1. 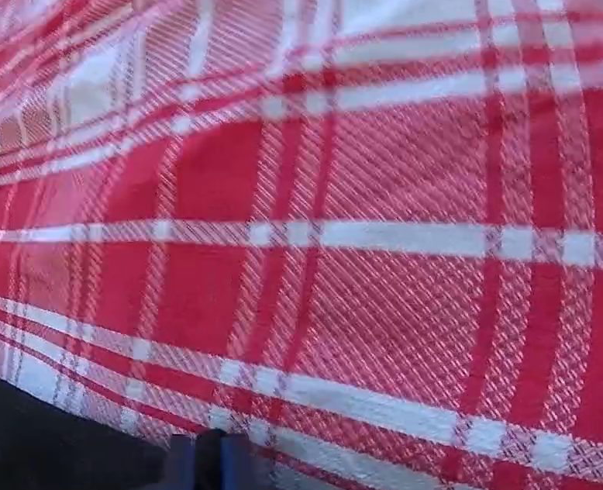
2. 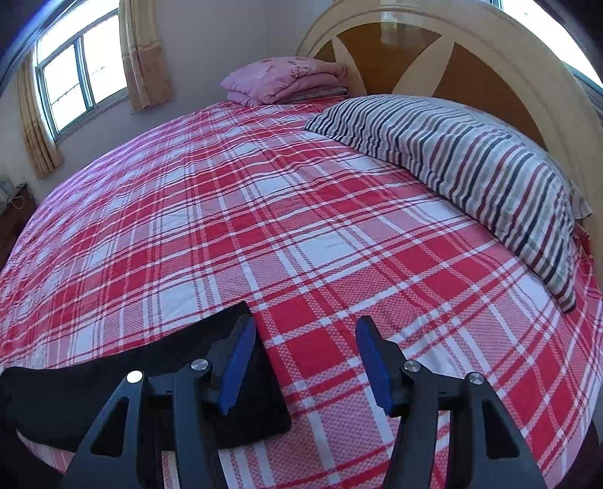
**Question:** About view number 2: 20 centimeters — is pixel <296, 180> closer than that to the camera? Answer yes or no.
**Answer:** no

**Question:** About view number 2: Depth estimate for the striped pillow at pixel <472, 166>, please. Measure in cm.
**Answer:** 23.2 centimeters

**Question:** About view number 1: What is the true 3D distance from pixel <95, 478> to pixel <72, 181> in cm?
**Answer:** 13.6 centimeters

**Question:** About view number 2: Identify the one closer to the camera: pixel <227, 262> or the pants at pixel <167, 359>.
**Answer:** the pants at pixel <167, 359>

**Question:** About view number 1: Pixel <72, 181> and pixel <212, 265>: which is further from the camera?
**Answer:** pixel <72, 181>

